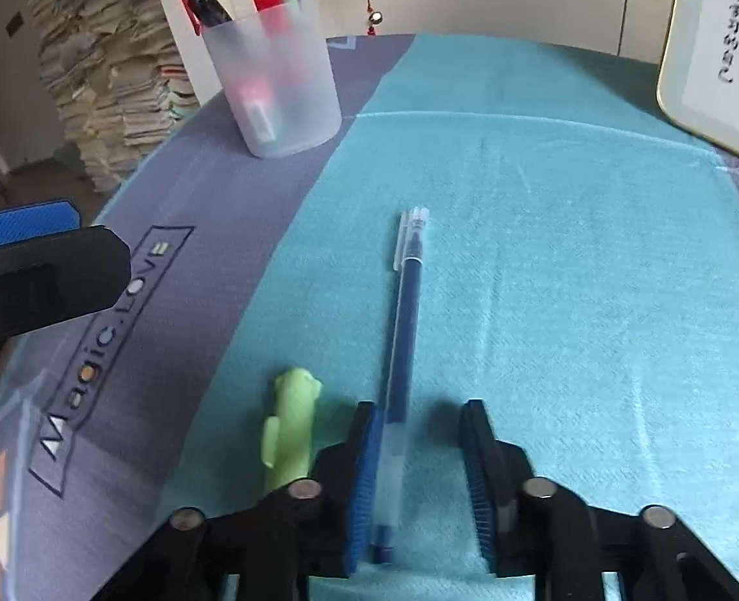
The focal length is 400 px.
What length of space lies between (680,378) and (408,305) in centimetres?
11.0

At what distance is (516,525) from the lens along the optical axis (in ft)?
0.23

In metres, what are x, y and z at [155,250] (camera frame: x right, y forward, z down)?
(-0.126, 0.208, -0.029)

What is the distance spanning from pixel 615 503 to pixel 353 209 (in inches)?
6.61

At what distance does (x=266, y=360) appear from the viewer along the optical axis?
5.99 inches

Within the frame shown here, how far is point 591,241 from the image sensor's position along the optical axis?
0.16 metres

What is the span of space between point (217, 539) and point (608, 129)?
27.5cm

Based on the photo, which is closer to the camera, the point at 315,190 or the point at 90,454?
the point at 90,454

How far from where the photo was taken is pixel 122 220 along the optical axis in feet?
0.78

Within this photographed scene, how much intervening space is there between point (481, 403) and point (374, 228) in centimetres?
9.9

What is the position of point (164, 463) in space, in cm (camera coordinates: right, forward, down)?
(-8.2, 13.2, 6.2)

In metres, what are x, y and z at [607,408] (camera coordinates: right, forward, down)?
(0.080, 0.115, 0.037)

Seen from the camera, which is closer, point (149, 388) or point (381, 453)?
point (381, 453)

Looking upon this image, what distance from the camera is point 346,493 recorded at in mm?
77

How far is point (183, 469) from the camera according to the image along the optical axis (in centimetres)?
12.9

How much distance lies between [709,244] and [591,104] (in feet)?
0.45

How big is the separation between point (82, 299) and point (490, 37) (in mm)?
401

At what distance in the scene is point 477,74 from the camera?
26.7cm

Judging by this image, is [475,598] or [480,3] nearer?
[475,598]

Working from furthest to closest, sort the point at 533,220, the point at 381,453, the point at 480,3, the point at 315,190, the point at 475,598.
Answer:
1. the point at 480,3
2. the point at 315,190
3. the point at 533,220
4. the point at 381,453
5. the point at 475,598

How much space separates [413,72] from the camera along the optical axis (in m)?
0.28

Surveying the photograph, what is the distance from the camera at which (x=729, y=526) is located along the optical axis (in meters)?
0.08

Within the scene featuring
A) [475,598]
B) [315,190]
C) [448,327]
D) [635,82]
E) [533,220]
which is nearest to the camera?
[475,598]
